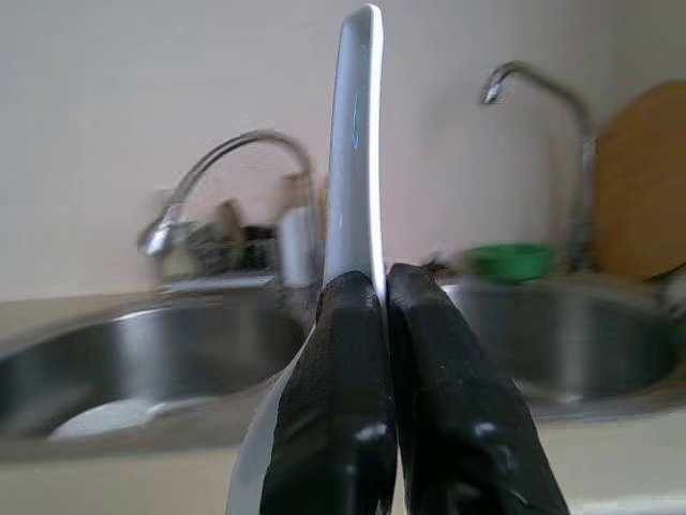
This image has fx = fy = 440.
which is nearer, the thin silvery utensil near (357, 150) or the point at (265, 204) Measured from the camera, the closer of the thin silvery utensil near (357, 150) and the point at (265, 204) is the thin silvery utensil near (357, 150).
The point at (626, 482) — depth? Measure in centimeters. From the lens, the point at (626, 482) is about 21.2 centimetres away.
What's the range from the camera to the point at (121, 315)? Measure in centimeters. The camera sees the point at (121, 315) at a depth of 62.7 centimetres.
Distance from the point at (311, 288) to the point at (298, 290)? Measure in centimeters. As the crow flies, the point at (298, 290) to the point at (311, 288) is 2.0 centimetres.
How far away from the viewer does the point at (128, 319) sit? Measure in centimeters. The camera is separated from the point at (128, 319) by 62.6 centimetres.
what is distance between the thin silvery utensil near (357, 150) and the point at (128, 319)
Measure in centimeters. In the real scene, the thin silvery utensil near (357, 150) and the point at (128, 319) are separated by 62.5 centimetres, point to point.
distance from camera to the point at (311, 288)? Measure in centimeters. Seen from the camera, the point at (311, 288) lies at a depth of 68.8 centimetres.
